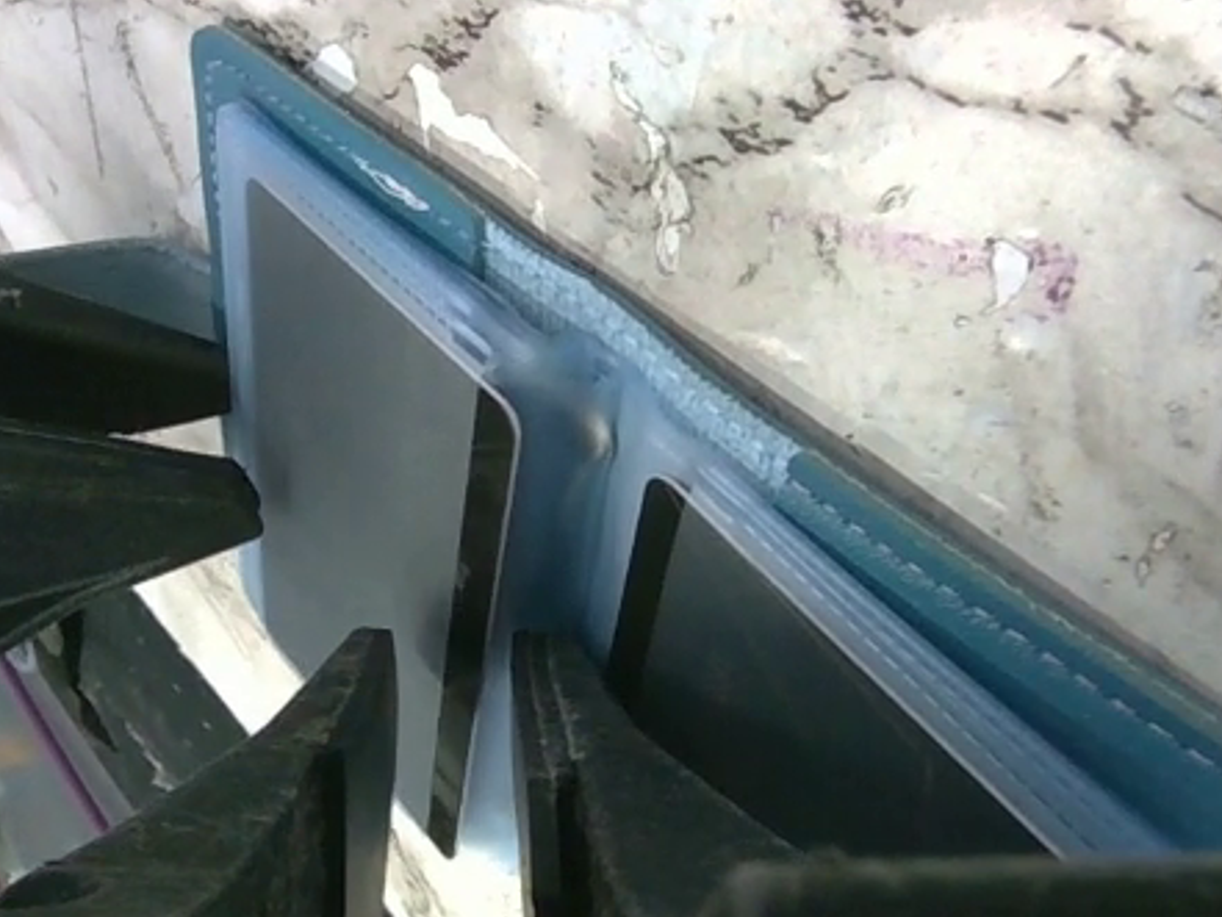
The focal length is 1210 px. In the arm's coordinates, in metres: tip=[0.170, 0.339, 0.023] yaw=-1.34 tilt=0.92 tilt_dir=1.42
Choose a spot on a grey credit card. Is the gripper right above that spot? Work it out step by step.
Grey credit card: pixel (386, 439)
Spot straight below the gripper: (458, 651)
Offset right in the picture: about -0.011 m
Offset up in the picture: about 0.026 m
Picture right, in the arm's axes = (cos(yaw), sin(yaw)) = (cos(-1.34), sin(-1.34)) = (0.229, -0.973)
Picture up, in the arm's axes = (-sin(yaw), cos(yaw)) = (0.973, 0.229)
Move = offset right * picture right + offset up * picture up = -0.011 * (0.229, -0.973) + 0.026 * (0.973, 0.229) = (0.023, 0.017) m
Target = tip + move = (0.170, 0.339) + (0.023, 0.017) = (0.193, 0.356) m
Length of the move = sqrt(0.023^2 + 0.017^2) = 0.029 m
Lined up (within 0.02 m)? 0.029 >= 0.02, so no
